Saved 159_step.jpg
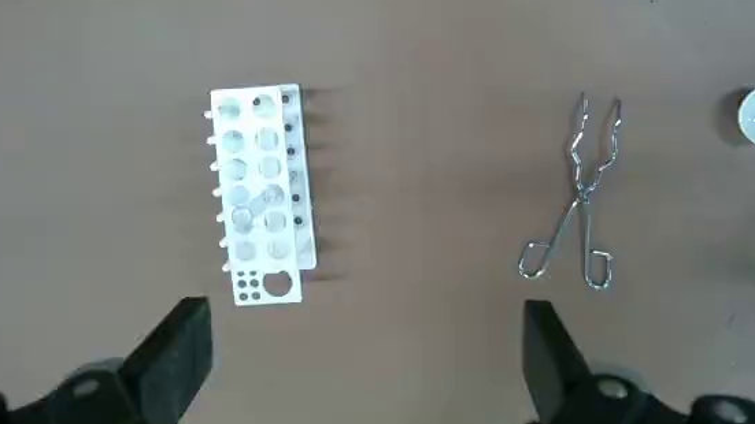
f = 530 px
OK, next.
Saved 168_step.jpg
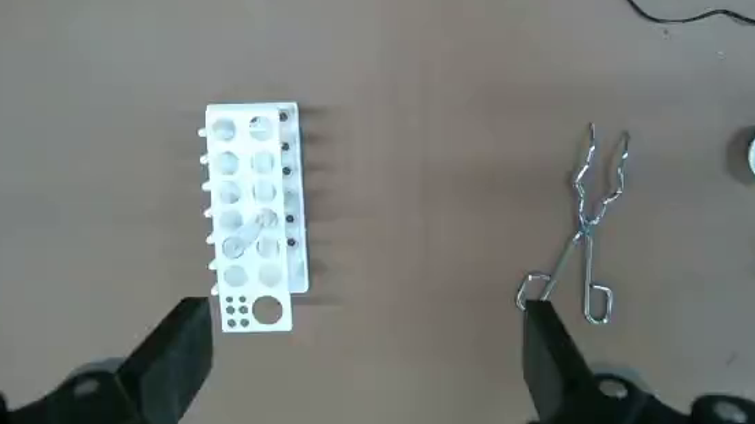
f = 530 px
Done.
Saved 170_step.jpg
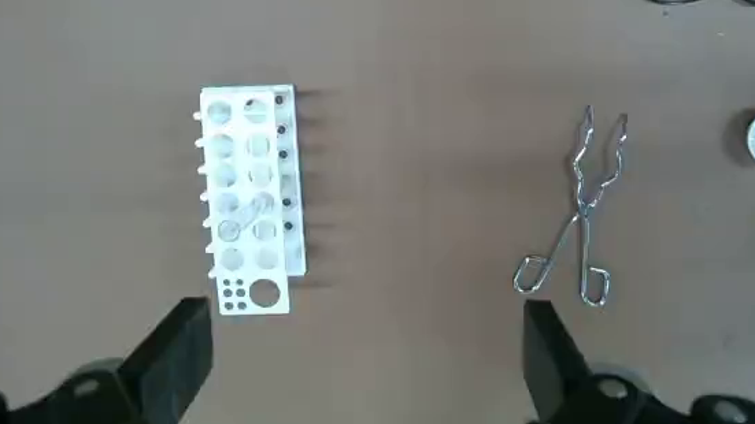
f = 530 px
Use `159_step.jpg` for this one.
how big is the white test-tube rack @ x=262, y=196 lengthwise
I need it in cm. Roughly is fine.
Around 22 centimeters, longest side.

